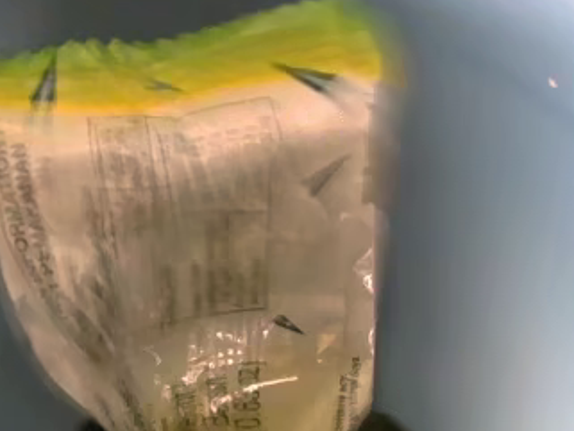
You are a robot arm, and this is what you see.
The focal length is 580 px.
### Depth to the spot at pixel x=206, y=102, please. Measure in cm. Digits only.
7.5

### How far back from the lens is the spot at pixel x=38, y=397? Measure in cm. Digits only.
9.3

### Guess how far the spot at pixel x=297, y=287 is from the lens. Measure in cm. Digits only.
7.8

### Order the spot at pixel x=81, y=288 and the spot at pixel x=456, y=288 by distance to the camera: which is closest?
spot at pixel x=81, y=288

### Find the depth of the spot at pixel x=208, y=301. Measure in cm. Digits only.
7.6

